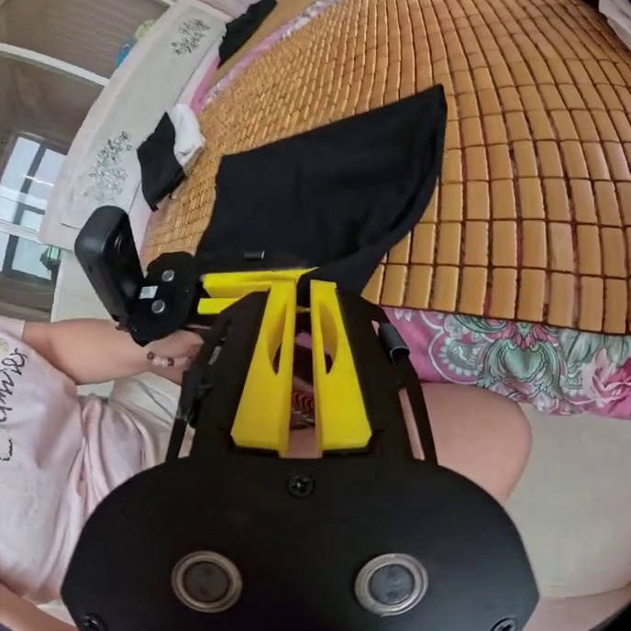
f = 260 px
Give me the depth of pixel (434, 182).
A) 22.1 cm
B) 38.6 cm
A

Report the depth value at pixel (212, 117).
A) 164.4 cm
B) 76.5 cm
B

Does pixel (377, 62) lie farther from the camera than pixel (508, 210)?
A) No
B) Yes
B

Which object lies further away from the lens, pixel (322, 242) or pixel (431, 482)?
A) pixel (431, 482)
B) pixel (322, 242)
B

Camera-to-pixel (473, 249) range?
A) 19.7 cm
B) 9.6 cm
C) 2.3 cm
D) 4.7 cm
A

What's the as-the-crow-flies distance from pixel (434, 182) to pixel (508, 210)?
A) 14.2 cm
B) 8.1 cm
B

